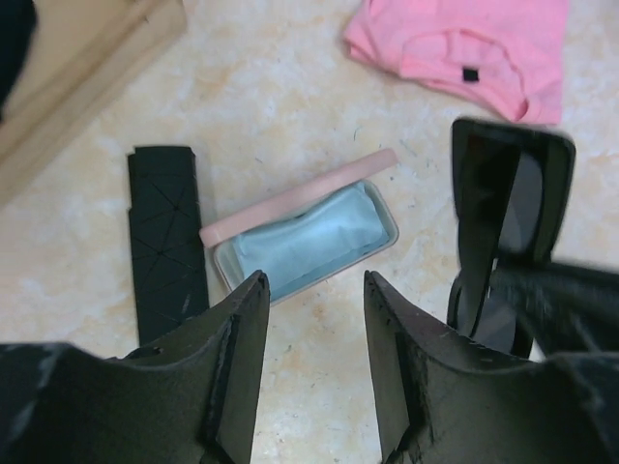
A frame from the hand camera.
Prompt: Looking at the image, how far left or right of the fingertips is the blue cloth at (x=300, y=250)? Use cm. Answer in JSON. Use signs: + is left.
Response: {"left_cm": 1.5}

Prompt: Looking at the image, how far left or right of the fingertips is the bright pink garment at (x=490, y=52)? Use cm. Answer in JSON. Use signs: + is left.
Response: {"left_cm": -18.7}

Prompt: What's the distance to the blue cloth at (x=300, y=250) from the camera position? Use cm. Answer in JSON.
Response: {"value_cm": 34.3}

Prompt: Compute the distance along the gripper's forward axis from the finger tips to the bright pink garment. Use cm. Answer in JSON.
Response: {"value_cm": 33.1}

